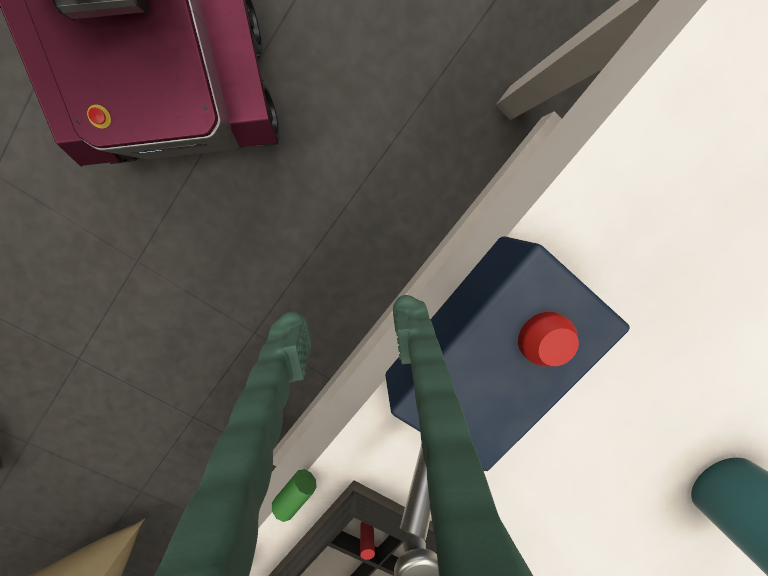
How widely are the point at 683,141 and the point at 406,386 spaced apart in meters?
0.258

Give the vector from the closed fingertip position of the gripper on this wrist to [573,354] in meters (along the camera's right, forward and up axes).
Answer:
(0.129, 0.002, -0.017)

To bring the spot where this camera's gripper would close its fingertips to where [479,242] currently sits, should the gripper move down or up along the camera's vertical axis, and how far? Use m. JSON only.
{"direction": "up", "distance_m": 0.060}

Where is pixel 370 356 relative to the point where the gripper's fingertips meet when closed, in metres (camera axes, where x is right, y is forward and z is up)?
(0.005, 0.131, -0.048)

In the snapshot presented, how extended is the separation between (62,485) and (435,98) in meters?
2.072

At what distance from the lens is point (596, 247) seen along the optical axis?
225 millimetres

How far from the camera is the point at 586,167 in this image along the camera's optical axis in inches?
8.20

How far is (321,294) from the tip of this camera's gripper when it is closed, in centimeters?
94.6

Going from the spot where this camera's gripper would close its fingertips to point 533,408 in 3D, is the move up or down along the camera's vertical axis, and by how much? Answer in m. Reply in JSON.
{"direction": "down", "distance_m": 0.059}

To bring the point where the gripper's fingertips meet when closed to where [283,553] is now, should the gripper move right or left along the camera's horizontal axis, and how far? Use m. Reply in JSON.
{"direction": "left", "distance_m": 0.077}

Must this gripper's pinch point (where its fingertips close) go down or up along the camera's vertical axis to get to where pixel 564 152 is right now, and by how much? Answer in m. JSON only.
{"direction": "up", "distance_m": 0.122}

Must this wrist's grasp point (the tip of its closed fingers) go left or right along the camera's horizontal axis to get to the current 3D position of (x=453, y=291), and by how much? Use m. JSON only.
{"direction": "right", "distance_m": 0.073}

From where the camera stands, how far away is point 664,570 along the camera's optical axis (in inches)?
13.23

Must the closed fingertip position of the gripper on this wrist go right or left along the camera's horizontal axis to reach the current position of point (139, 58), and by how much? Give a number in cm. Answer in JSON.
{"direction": "left", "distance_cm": 51.1}

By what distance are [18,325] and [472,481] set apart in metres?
1.621

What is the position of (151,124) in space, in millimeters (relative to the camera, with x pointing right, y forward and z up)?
(-532, 680, 374)

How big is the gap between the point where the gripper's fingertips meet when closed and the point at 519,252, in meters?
0.109

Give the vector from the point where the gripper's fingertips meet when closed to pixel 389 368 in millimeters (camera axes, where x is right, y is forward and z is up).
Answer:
(23, 63, -42)

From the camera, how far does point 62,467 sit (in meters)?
1.201

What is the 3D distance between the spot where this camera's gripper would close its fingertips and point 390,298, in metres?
0.949
